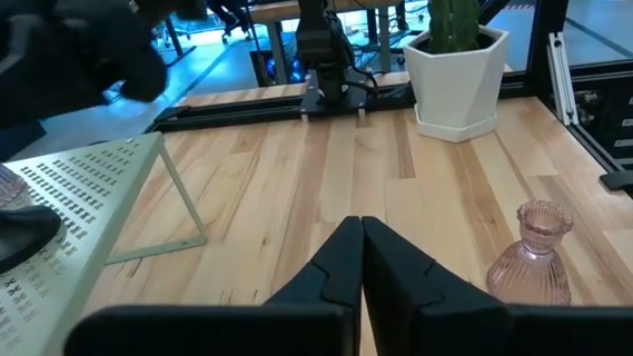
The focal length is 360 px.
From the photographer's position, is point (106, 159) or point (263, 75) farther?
point (263, 75)

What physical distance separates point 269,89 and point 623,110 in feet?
2.38

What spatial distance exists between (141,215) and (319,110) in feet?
1.18

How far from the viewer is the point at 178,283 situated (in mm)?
427

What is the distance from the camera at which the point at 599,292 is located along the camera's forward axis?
32.0 centimetres

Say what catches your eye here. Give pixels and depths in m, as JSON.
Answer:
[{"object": "white pot", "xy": [454, 89], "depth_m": 0.511}]

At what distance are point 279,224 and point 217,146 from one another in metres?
0.28

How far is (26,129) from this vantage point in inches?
125.50

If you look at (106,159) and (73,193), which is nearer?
(73,193)

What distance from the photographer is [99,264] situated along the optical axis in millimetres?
254

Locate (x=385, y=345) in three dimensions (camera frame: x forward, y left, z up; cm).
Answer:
(7.8, -1.5, -3.6)

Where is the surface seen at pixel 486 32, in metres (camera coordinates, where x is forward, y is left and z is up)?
(0.524, -0.255, 0.217)

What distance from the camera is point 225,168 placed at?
0.62 m

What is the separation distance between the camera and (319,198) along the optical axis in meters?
0.51

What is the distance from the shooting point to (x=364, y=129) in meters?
0.65

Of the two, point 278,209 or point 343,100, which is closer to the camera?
point 278,209

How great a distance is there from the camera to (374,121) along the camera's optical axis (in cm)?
66.6

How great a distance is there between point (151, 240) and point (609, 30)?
3.90 metres
